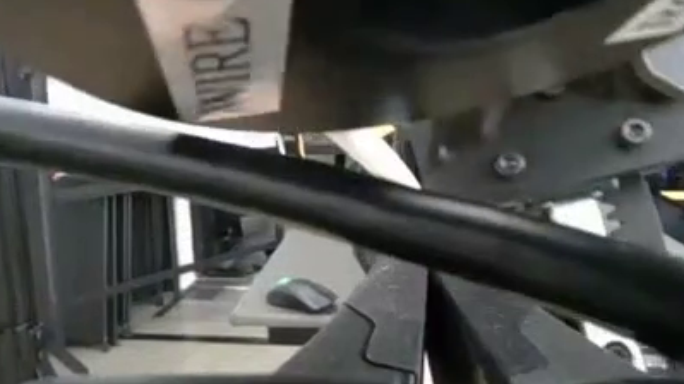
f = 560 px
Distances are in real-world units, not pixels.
- Distance from the spot at (28, 239) to the spot at (172, 206)?
- 2.65 m.
- Is the spot at (108, 194) farther from the camera than the spot at (563, 333), or is it the other way around?
- The spot at (108, 194).
- Distance from camera: which is greater, the spot at (172, 206) or the spot at (196, 366)?
- The spot at (172, 206).
- distance from camera to the spot at (28, 239)?
- 0.53 m.
- The spot at (405, 372) closer than the spot at (150, 336)? Answer yes or no.
- Yes.
